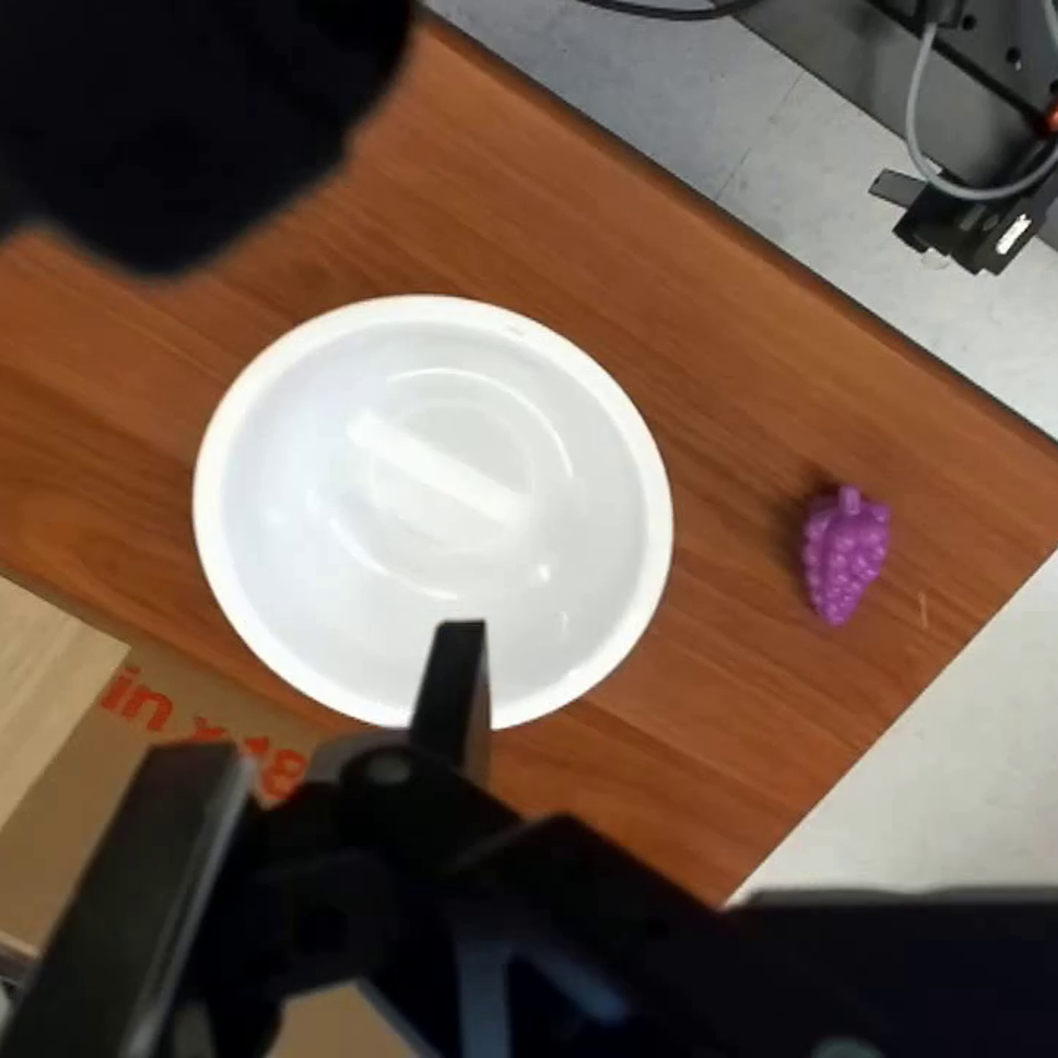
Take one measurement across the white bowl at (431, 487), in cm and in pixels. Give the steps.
Physical size ≈ 21.3 cm
Edges: (193, 507), (670, 514)
Size in pixels = √((670 - 193)² + (514 - 507)²) = 477 px
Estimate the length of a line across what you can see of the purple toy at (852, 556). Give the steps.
Physical size ≈ 3.8 cm
Edges: (804, 547), (882, 563)
Size in pixels = √((882 - 804)² + (563 - 547)²) = 80 px
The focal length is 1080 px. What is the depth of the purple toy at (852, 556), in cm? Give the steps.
Distance = focal length × physical size / size in pixels = 1080 × 3.8 / 80 = 51.3 cm
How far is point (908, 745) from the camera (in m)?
1.552
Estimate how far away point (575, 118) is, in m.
0.477
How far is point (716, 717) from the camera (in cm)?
60.0
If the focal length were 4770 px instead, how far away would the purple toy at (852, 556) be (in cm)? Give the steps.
Distance = focal length × physical size / size in pixels = 4770 × 3.8 / 80 = 226.6 cm
